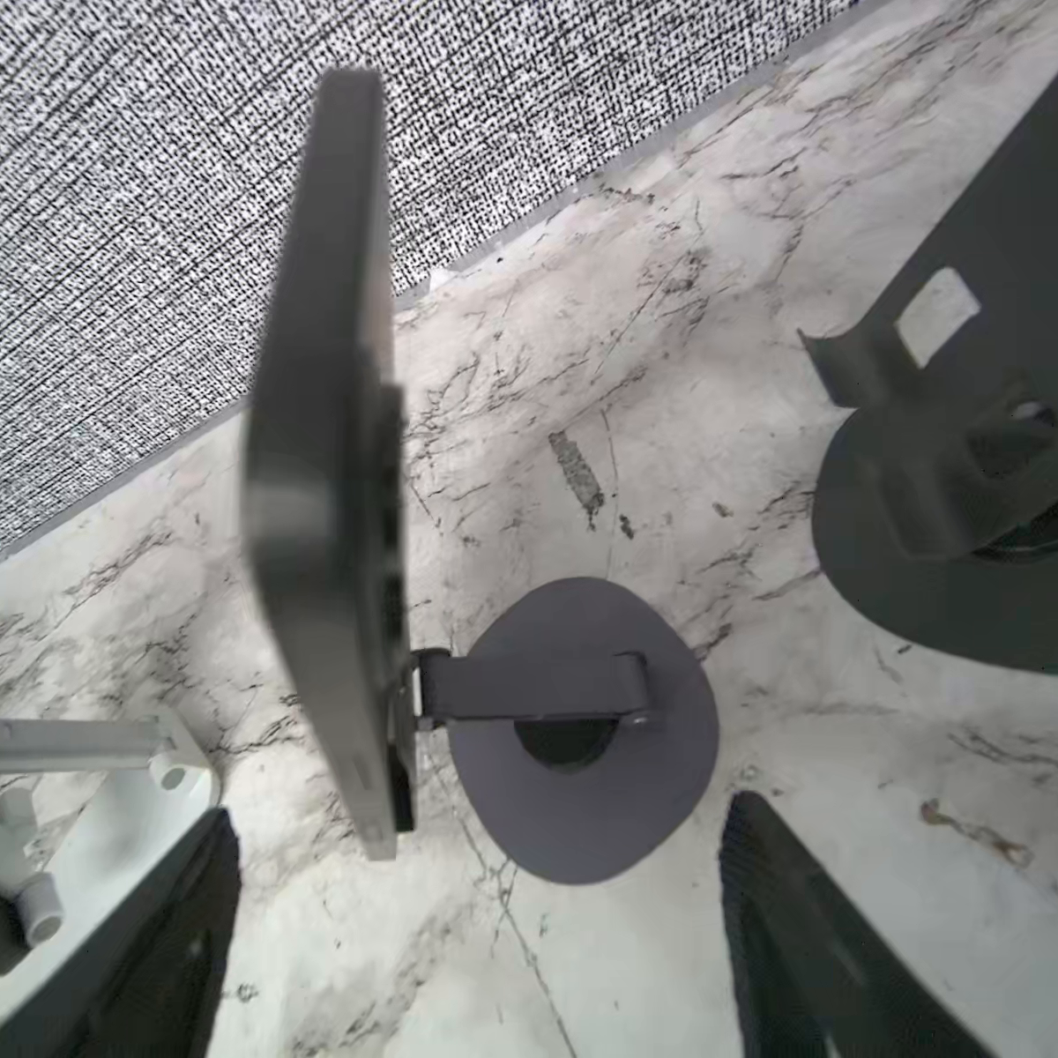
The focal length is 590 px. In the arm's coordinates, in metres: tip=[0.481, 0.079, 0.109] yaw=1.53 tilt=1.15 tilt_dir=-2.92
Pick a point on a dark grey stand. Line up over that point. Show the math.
Dark grey stand: at (583, 733)
Going straight down, the gripper lands at: (609, 890)
Offset right in the picture: about -0.001 m
Offset up in the picture: about 0.038 m
Picture right, in the arm's axes = (cos(yaw), sin(yaw)) = (cos(1.53), sin(1.53)) = (0.041, 0.999)
Picture up, in the arm's axes = (-sin(yaw), cos(yaw)) = (-0.999, 0.041)
Move = offset right * picture right + offset up * picture up = -0.001 * (0.041, 0.999) + 0.038 * (-0.999, 0.041) = (-0.038, 0.001) m
Target = tip + move = (0.481, 0.079) + (-0.038, 0.001) = (0.443, 0.080) m
Distance to move = sqrt((-0.038)^2 + 0.001^2) = 0.038 m
Lined up to begin with (within 0.02 m)? 0.038 >= 0.02, so no
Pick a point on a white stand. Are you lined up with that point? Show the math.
White stand: at (76, 745)
Going straight down, the gripper lands at: (609, 890)
Offset right in the picture: about -0.176 m
Offset up in the picture: about 0.048 m
Picture right, in the arm's axes = (cos(yaw), sin(yaw)) = (cos(1.53), sin(1.53)) = (0.041, 0.999)
Picture up, in the arm's axes = (-sin(yaw), cos(yaw)) = (-0.999, 0.041)
Move = offset right * picture right + offset up * picture up = -0.176 * (0.041, 0.999) + 0.048 * (-0.999, 0.041) = (-0.055, -0.174) m
Target = tip + move = (0.481, 0.079) + (-0.055, -0.174) = (0.426, -0.095) m
Distance to move = sqrt((-0.055)^2 + (-0.174)^2) = 0.182 m
Lined up (within 0.02 m)? 0.182 >= 0.02, so no
